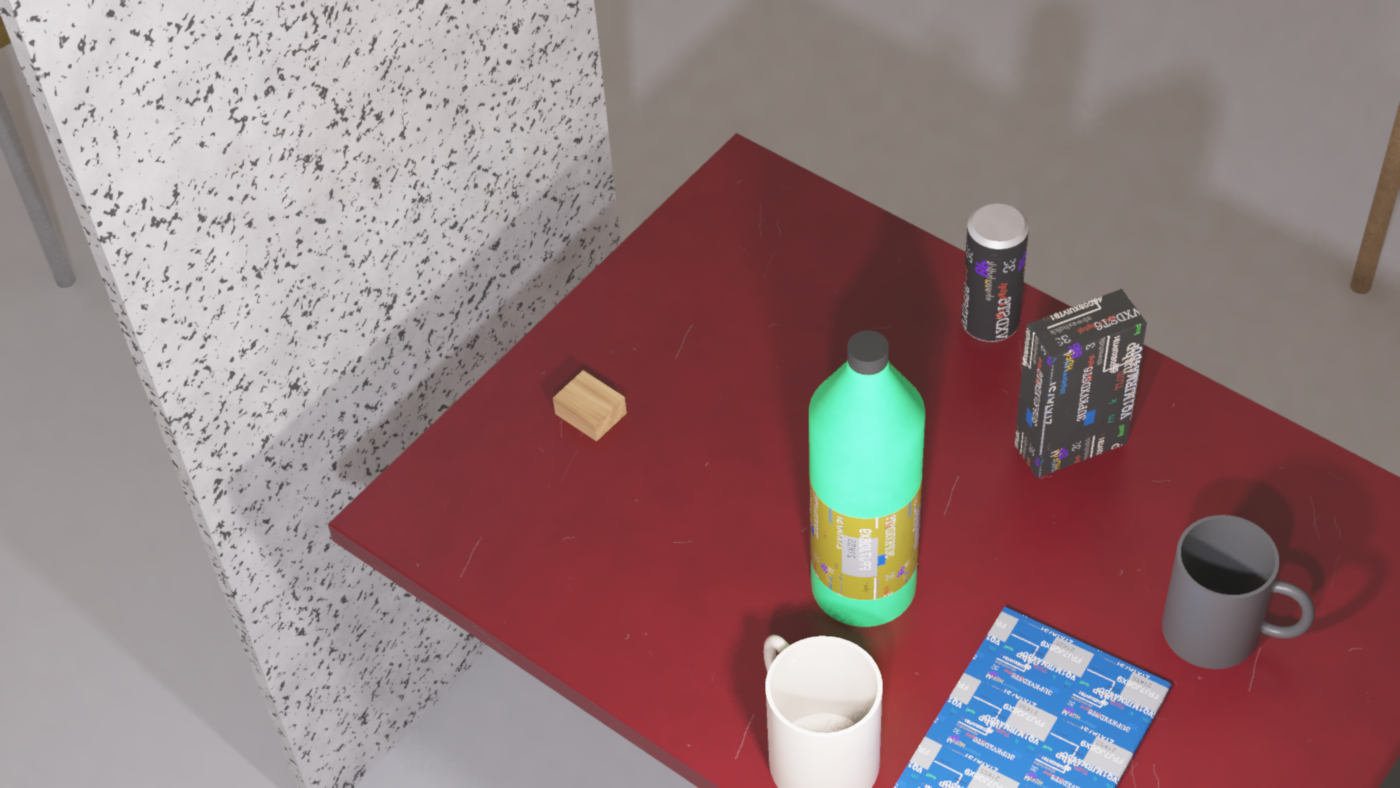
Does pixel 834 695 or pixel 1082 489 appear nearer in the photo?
pixel 834 695

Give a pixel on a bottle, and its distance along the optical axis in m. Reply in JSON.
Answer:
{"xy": [865, 486], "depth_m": 1.715}

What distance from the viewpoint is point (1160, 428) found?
6.502 ft

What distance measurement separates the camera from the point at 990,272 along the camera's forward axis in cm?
197.4

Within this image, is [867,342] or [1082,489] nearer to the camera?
[867,342]

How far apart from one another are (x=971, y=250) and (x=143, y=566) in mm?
1335

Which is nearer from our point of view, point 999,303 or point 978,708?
point 978,708

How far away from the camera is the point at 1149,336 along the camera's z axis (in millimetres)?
3010

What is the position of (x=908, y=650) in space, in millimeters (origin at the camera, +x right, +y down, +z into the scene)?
(171, 210, 1853)

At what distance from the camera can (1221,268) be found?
3.078 meters

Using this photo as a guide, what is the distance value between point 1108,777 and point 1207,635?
140mm

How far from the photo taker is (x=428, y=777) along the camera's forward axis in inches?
104.25

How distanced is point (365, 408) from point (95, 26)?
645mm

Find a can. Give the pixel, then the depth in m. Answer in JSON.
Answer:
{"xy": [994, 272], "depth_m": 1.972}

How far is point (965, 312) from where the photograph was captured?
6.690 feet

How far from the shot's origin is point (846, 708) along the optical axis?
1.800 metres

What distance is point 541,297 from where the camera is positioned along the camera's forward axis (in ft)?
8.056

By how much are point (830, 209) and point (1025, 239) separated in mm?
262

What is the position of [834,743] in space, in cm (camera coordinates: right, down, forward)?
(10.0, 26.1, 168.5)
